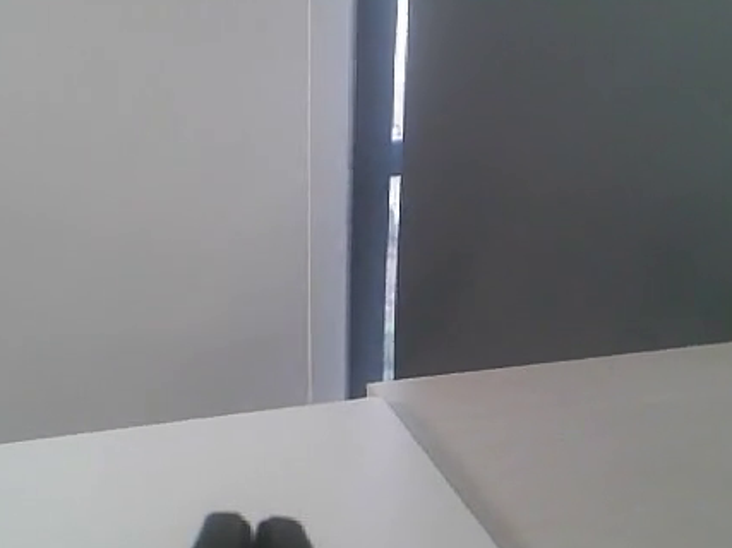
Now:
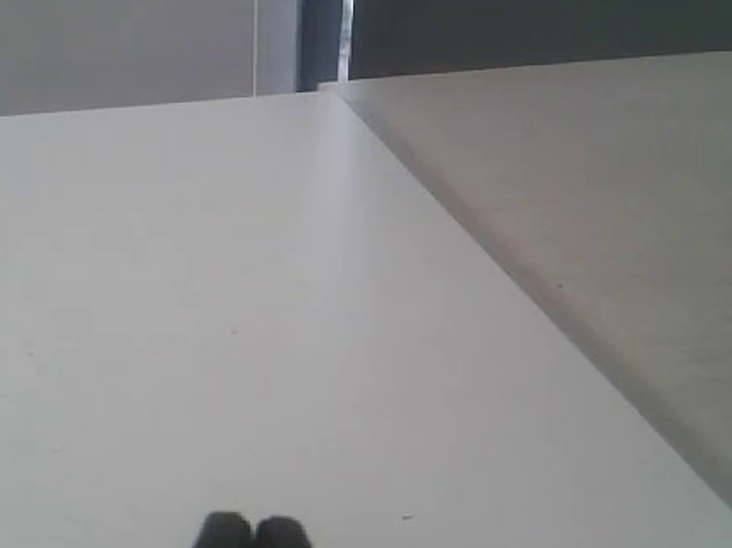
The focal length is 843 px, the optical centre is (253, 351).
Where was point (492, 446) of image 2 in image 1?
out of view
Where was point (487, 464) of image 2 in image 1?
out of view
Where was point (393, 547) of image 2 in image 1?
out of view
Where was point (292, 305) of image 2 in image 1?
out of view
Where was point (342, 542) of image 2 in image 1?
out of view
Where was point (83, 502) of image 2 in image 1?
out of view
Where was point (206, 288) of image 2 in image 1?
out of view
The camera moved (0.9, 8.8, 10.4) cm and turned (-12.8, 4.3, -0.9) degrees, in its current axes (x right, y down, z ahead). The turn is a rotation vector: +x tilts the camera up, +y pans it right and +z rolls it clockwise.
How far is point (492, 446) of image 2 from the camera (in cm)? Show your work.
In image 1: out of view, so can't triangulate
Estimated depth ~ 35.0 cm
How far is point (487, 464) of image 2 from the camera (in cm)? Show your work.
In image 1: out of view, so can't triangulate
Estimated depth ~ 34.1 cm
